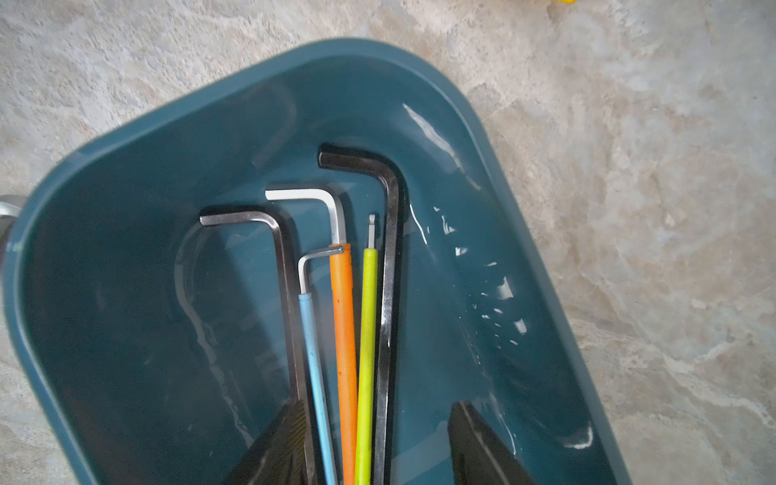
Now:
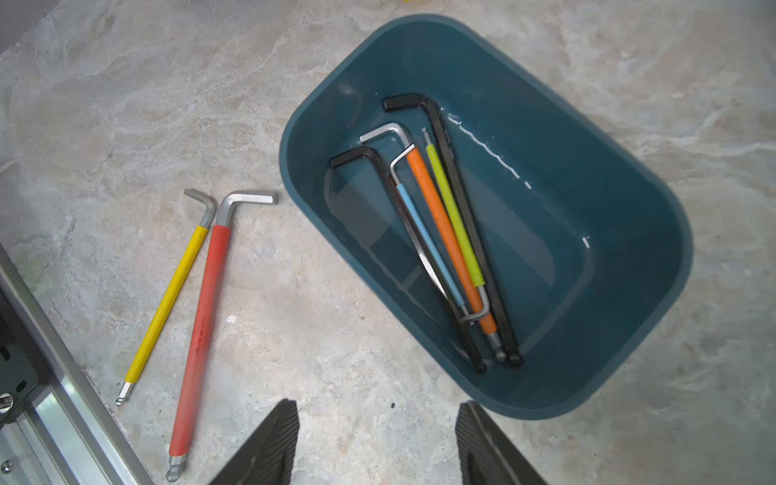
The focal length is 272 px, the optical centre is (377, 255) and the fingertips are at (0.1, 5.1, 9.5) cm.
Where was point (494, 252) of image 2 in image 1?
[403, 435]
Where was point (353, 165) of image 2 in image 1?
[245, 230]
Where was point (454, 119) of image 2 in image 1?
[420, 222]
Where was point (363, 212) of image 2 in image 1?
[237, 309]
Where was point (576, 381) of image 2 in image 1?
out of view
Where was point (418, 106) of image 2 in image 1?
[374, 178]
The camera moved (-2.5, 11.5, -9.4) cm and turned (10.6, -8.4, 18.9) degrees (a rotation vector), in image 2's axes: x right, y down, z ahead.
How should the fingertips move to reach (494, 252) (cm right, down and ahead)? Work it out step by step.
Same point in image 1: (403, 435)
Lens distortion: small
Without the rotation = (403, 435) rotated by (-10.6, 8.4, -18.9) degrees = (530, 498)
Shift in y = 498 − 252 = 246 px
Pixels from centre = 498 − 255 = 243 px
Depth = (focal length × move down − pixels from centre × move ahead) / shift = (272 × 11.5 − 243 × (-9.4)) / 246 = (3128 − (-2284.2)) / 246 = 5412.2 / 246 = 22.0 cm
Right of the camera = (x − centre x) × depth / focal length = (494 − 377) × 22.0 / 272 = 9.5 cm
Down from the camera = (y − centre y) × depth / focal length = (252 − 255) × 22.0 / 272 = -0.2 cm
From the fingertips = (right, down, depth) − fingertips = (9.5, -0.2, 22.0) − (0.1, 5.1, 9.5) = (9.4, -5.3, 12.5) cm
Between the fingers? no
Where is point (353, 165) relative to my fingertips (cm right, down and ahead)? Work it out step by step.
Same point in image 1: (245, 230)
Lens distortion: small
Without the rotation = (245, 230) rotated by (-10.6, 8.4, -18.9) degrees = (296, 316)
Shift in y = 316 − 165 = 151 px
Pixels from centre = 316 − 255 = 61 px
Depth = (focal length × move down − pixels from centre × move ahead) / shift = (272 × 11.5 − 61 × (-9.4)) / 151 = (3128 − (-573.4)) / 151 = 3701.4 / 151 = 24.5 cm
Right of the camera ≈ -2.1 cm
Down from the camera ≈ -7.6 cm
From the fingertips = (right, down, depth) − fingertips = (-2.1, -7.6, 24.5) − (0.1, 5.1, 9.5) = (-2.2, -12.7, 15.0) cm
Between the fingers? no
